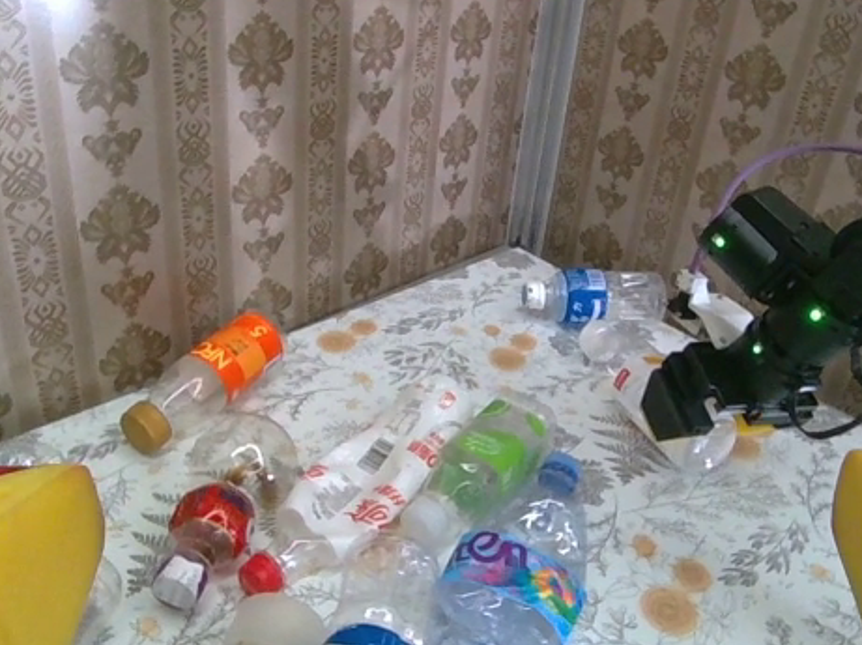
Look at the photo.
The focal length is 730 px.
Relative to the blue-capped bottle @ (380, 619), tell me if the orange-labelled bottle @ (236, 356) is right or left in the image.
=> left
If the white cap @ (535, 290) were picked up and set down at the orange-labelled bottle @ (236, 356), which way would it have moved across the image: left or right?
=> left
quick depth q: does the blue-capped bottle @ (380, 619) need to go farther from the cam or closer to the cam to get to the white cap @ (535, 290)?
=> farther
